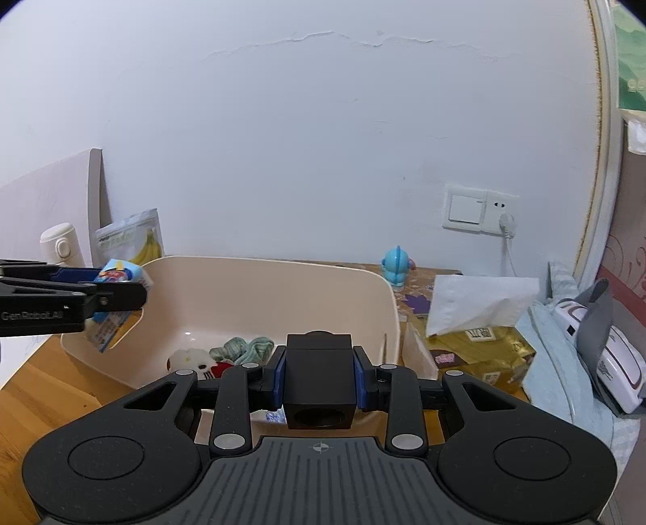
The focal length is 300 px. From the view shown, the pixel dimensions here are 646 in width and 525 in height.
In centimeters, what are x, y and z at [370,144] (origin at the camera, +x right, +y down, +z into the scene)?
(9.0, -25.7, 50.7)

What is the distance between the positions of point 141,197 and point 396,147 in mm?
568

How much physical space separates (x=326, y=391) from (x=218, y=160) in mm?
562

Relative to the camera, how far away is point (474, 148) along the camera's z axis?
1.576 feet

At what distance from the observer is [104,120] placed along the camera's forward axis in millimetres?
503

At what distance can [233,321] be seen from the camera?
37.7cm

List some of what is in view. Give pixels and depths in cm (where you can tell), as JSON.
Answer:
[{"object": "black cube", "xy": [319, 384], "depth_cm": 11.4}, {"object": "bunched-up striped green cloth", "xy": [246, 347]}, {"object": "white plush toy", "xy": [190, 362], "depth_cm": 27.3}]

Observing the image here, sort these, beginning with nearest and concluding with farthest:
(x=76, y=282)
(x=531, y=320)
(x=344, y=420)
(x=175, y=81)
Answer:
1. (x=344, y=420)
2. (x=76, y=282)
3. (x=531, y=320)
4. (x=175, y=81)

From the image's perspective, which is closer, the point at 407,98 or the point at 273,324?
the point at 273,324

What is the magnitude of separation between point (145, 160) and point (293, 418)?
0.671 m

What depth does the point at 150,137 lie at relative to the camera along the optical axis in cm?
52.7

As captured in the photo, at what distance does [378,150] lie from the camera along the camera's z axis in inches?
20.09

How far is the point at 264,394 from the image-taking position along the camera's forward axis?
0.094m

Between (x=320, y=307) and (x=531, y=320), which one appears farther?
(x=531, y=320)

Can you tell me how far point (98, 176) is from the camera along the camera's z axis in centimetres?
55.2

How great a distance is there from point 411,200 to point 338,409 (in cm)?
51.5

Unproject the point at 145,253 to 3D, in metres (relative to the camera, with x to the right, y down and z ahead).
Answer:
(-0.294, -0.052, 0.443)

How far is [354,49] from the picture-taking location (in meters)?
0.420
